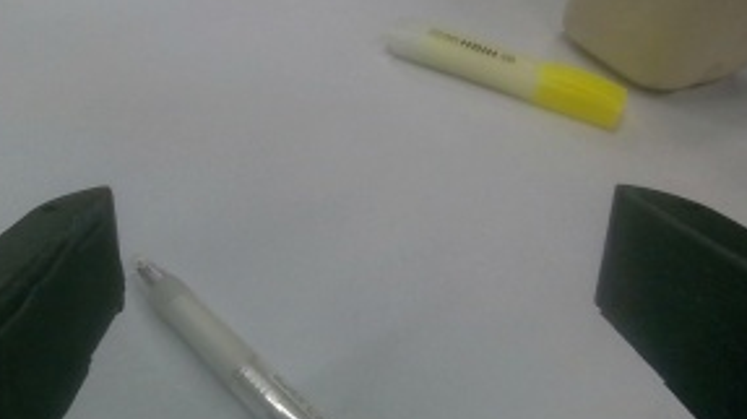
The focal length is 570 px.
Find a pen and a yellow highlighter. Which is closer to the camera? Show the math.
Pen: at (290, 417), depth ~ 15.5 cm
Yellow highlighter: at (563, 89), depth ~ 26.8 cm
Depths: 15.5 < 26.8
Closer to the camera: pen
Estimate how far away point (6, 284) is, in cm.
6.4
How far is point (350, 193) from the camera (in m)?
0.224
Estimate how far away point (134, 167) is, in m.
0.226
